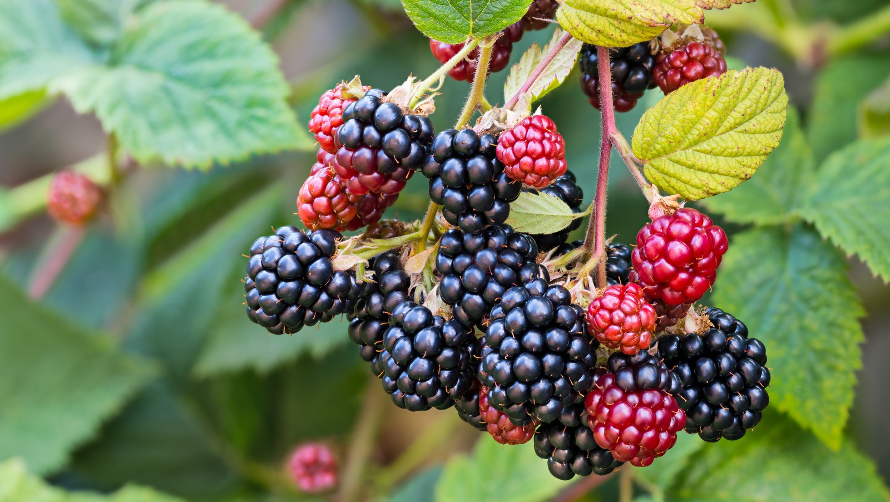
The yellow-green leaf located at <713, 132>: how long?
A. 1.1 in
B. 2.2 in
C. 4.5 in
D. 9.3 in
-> A.
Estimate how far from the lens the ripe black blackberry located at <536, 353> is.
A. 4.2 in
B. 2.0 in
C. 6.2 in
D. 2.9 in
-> C.
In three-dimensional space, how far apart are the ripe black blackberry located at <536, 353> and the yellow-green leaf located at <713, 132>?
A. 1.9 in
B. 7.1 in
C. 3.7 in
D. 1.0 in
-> A.
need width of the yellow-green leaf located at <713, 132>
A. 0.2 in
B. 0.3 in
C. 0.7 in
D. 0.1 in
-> C.
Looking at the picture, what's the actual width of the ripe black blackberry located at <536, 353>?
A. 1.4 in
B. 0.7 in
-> B.
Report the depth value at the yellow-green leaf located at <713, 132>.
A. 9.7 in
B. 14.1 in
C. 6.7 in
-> C.
